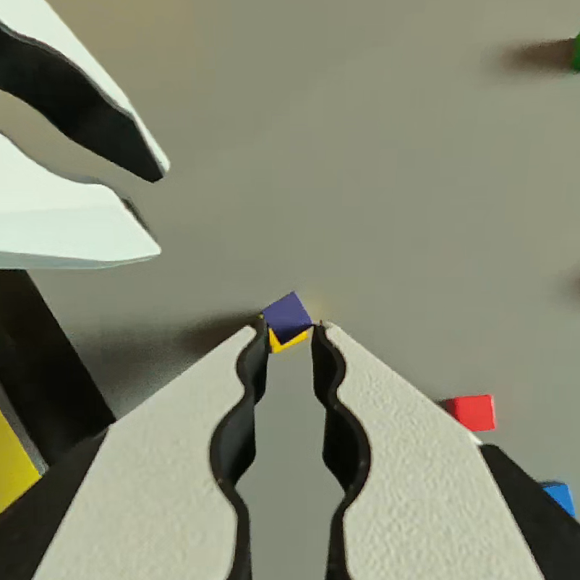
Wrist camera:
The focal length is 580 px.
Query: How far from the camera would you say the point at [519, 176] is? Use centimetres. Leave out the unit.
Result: 18
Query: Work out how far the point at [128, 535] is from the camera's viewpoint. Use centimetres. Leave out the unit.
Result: 7
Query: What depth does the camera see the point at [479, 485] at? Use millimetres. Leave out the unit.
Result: 82
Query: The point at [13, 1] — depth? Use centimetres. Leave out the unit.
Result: 12
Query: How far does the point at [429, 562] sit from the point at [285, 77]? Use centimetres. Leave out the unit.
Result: 16
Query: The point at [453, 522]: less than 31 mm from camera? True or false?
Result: False
